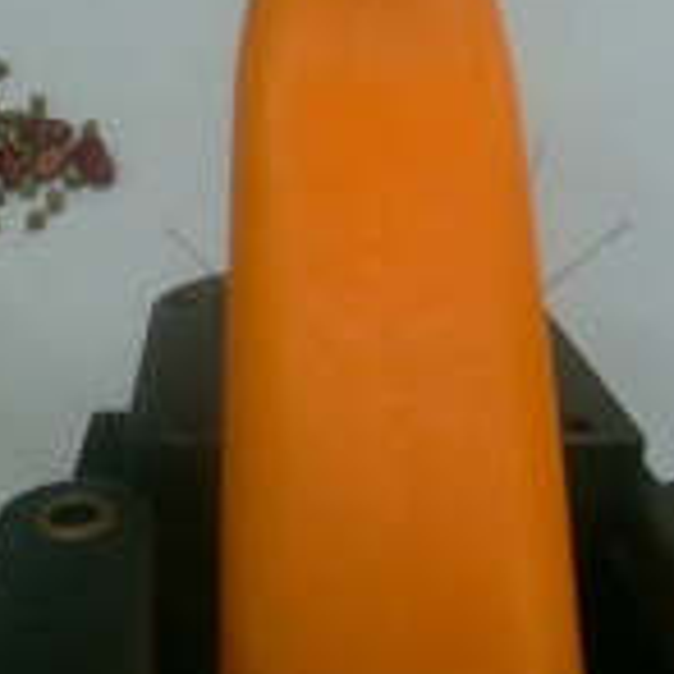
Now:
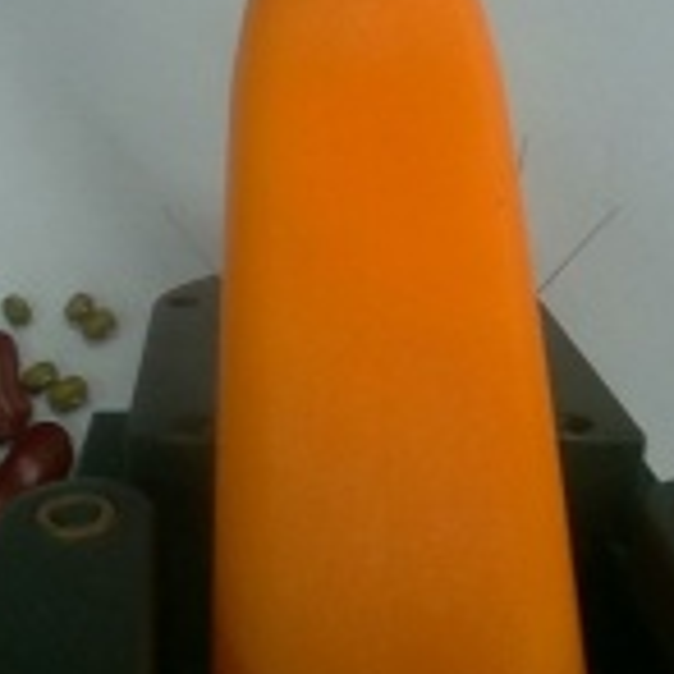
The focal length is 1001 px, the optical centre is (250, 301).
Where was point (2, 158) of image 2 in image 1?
out of view
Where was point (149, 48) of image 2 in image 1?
out of view
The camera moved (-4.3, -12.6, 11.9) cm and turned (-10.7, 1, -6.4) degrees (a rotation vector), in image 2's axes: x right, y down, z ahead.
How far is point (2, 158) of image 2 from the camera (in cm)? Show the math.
Same point in image 1: out of view, so can't triangulate
Depth by eye ≈ 15.3 cm
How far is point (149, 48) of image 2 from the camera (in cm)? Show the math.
Same point in image 1: out of view, so can't triangulate
Depth by eye ≈ 16.2 cm
